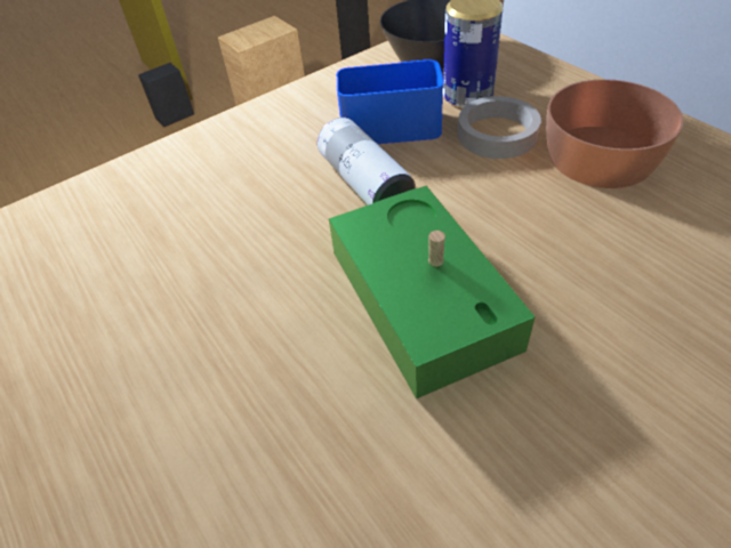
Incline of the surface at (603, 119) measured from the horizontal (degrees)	74 degrees
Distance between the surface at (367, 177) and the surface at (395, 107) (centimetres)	13 cm
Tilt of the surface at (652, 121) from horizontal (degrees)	78 degrees
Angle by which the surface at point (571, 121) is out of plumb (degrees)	16 degrees
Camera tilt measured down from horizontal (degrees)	48 degrees
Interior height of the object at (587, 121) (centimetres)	6 cm
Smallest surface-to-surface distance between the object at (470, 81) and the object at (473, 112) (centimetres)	1 cm
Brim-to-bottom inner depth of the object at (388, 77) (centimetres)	7 cm
